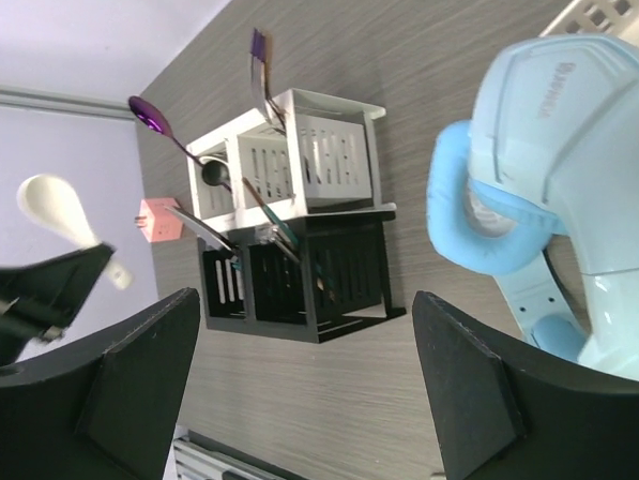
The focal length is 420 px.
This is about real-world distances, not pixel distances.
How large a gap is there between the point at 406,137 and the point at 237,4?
14.35 inches

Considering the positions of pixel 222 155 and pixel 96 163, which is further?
pixel 96 163

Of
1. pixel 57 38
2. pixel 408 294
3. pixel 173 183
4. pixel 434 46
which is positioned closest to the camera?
pixel 434 46

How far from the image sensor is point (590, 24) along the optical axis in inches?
10.28

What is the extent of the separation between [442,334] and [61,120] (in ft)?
3.085

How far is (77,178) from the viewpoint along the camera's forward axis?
2.728 ft

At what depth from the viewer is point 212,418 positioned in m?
0.758

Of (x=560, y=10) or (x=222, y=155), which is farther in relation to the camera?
(x=222, y=155)

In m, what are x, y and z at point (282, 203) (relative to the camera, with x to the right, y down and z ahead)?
(-0.033, -0.032, 0.369)

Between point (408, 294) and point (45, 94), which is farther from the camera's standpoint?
point (45, 94)

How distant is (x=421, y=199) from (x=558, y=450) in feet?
1.215

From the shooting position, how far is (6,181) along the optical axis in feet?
2.458

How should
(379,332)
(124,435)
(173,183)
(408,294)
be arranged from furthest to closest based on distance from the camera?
(173,183) → (379,332) → (408,294) → (124,435)

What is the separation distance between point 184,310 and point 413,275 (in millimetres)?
333

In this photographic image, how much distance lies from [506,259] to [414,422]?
22.5 centimetres

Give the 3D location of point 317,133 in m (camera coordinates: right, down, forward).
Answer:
(-0.002, -0.097, 0.383)

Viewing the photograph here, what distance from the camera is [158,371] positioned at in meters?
0.108

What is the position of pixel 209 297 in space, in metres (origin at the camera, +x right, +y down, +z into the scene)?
(-0.126, 0.066, 0.477)

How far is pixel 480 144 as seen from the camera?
0.214 metres

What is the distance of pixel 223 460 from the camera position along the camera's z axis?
0.742 m

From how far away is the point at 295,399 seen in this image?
1.911 ft

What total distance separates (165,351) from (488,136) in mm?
179

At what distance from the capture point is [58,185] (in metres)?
0.385
